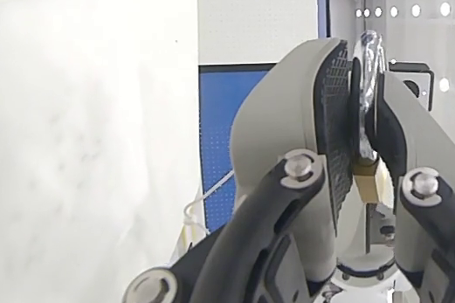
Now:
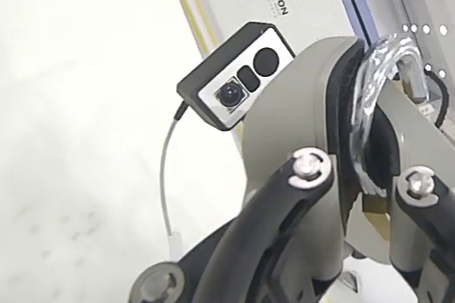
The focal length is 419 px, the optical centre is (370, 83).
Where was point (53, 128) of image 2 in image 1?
[93, 44]
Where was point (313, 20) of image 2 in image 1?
[282, 11]
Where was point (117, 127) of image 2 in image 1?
[133, 60]
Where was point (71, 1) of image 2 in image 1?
out of view
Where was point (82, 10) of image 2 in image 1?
out of view
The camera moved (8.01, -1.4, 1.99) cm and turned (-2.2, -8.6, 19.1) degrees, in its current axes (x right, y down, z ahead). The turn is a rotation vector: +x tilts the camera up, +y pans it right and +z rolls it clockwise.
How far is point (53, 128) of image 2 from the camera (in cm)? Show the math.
Match in image 1: (93, 44)
Lens distortion: too large to triangulate
Estimated depth ≈ 29.7 cm
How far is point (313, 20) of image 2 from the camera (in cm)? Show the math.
Match in image 1: (282, 11)
Lens distortion: small
Corrected for the turn = (282, 11) rotated by (2.2, 8.6, -19.1) degrees = (324, 19)
Disparity in x = 324 - 313 = 11 px
Pixels from centre = 324 - 370 = -46 px
Depth = (focal length × move right - pixels from centre × move ahead) / disparity = (419 × 8.01 - (-46) × 1.99) / 11 = (3356.19 - (-91.54)) / 11 = 3447.73 / 11 = 313.4 cm
